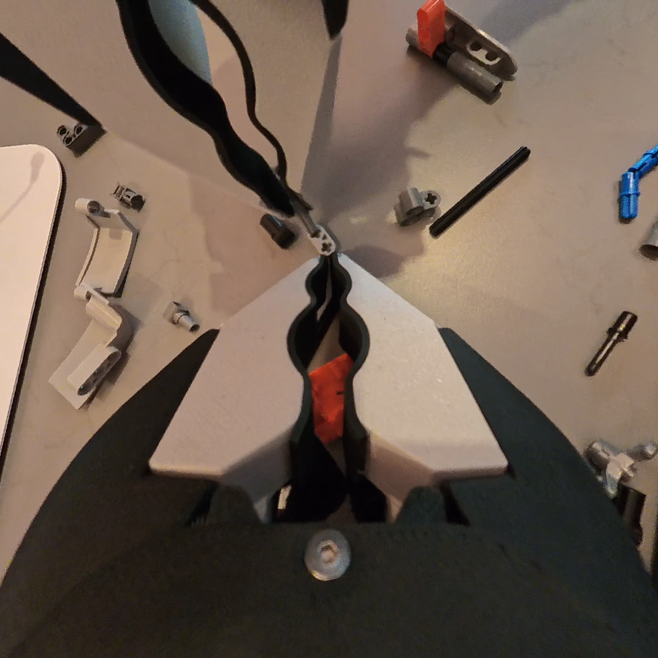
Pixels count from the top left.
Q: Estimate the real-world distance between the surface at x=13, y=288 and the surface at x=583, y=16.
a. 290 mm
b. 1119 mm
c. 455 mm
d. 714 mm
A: a
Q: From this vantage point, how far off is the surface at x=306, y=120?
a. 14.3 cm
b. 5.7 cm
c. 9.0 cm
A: c
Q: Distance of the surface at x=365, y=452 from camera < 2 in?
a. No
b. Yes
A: a
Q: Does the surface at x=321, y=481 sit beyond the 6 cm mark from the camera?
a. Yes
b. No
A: a
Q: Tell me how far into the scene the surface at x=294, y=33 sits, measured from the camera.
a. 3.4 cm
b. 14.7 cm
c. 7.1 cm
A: c
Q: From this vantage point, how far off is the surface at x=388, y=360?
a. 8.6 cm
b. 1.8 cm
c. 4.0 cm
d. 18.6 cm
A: a
